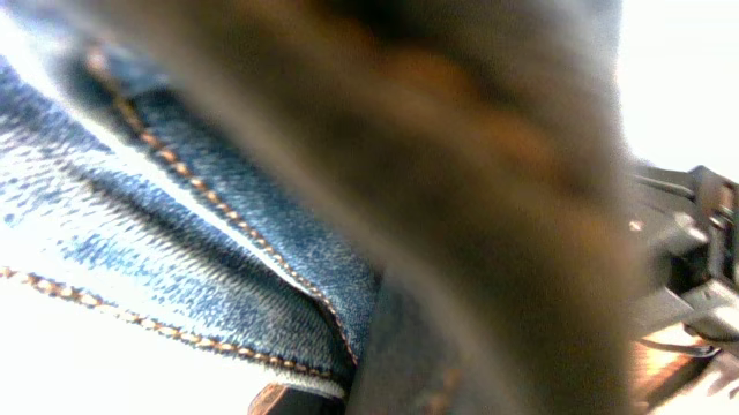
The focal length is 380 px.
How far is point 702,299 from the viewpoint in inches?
7.35

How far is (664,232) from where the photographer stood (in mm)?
196

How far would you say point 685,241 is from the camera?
0.633ft
